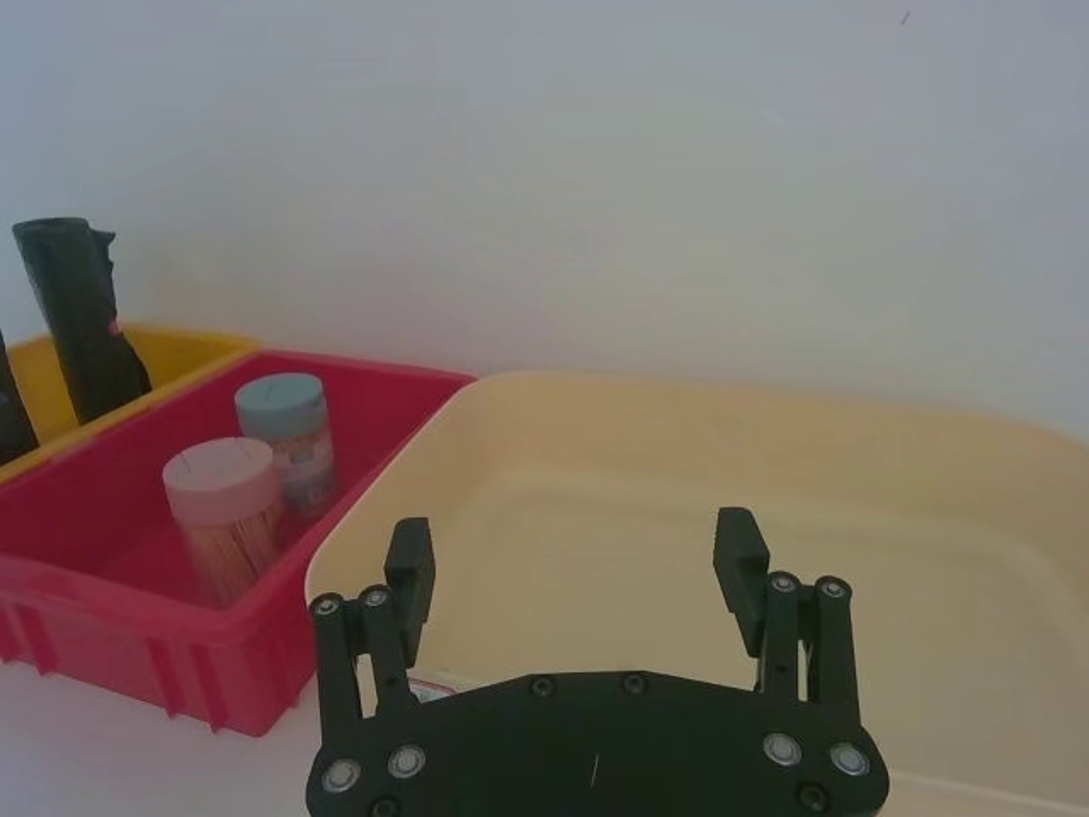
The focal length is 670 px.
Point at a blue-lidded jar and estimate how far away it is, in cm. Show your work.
Pixel: (281, 409)
Endpoints: (274, 374), (306, 515)
Size in pixels = sqrt((306 - 274)^2 + (515 - 374)^2) = 145 px
True size ≈ 8.7 cm
Distance from the camera = focal length * true size / size in pixels = 670 * 8.7 / 145 = 40.2 cm
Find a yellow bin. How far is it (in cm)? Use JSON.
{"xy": [179, 358], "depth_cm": 51.1}
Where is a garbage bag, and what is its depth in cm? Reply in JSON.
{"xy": [65, 254], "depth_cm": 42.4}
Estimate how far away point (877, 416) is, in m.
0.384
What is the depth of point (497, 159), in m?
0.418
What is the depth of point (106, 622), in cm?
25.1
